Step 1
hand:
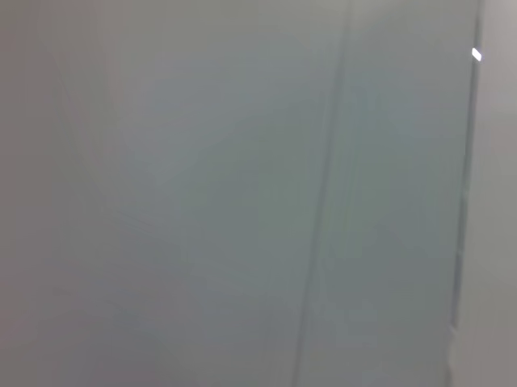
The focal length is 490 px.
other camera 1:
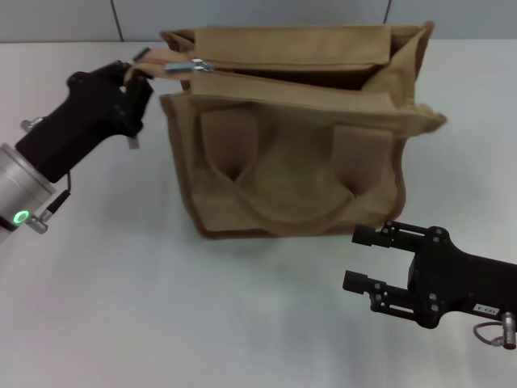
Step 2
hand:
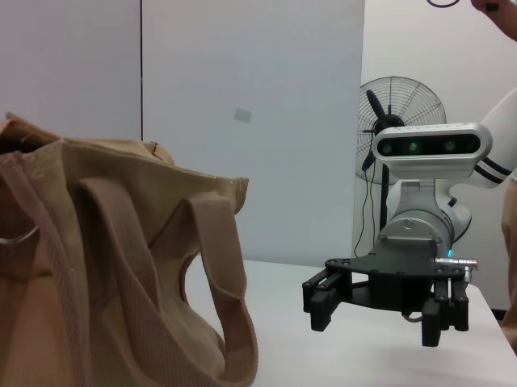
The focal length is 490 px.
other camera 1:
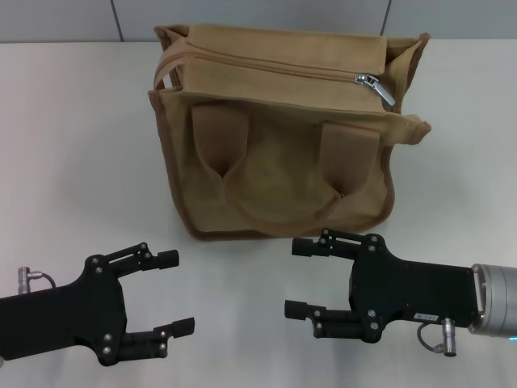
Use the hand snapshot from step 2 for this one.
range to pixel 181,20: 90.3 cm.
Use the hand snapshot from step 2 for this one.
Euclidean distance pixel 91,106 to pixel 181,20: 24.7 cm.
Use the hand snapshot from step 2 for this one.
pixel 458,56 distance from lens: 223.2 cm.
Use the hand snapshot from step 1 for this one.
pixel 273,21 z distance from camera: 52.8 cm.
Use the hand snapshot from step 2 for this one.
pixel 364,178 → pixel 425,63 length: 62.9 cm.
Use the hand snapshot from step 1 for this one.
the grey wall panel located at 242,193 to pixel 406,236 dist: 34.6 cm.
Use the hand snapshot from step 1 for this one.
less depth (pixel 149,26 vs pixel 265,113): Pixel 149,26.
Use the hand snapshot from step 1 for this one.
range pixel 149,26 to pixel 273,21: 15.4 cm.
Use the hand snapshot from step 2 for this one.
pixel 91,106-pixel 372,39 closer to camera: Pixel 91,106.
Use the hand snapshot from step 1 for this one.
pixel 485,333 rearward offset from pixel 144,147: 37.1 cm.
